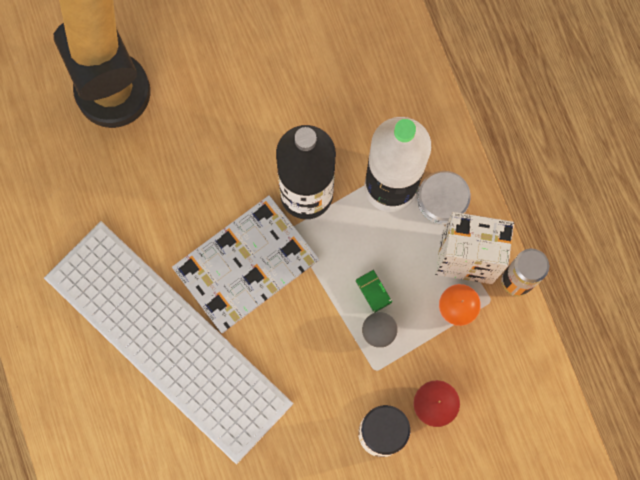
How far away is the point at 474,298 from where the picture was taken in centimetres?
181.8

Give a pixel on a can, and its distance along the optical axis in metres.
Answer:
(525,272), 1.748 metres

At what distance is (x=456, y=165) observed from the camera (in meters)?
1.923

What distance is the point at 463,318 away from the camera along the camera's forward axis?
5.955ft

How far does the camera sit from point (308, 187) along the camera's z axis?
1.701 metres

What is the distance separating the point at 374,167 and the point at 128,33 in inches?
21.20

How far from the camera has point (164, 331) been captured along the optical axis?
1843 millimetres

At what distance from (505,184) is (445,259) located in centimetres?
94.5

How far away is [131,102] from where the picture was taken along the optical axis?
6.253ft

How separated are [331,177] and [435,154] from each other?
268 mm

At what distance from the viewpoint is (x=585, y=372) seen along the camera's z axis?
2.564 metres

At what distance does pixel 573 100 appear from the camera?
2.700 m

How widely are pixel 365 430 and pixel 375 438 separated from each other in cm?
1.9

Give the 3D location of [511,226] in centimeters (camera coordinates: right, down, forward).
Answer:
(28.9, -2.0, 173.6)

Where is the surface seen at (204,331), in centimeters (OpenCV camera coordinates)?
(-18.5, 14.7, 184.3)

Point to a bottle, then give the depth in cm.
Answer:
(396,163), 166.1 cm
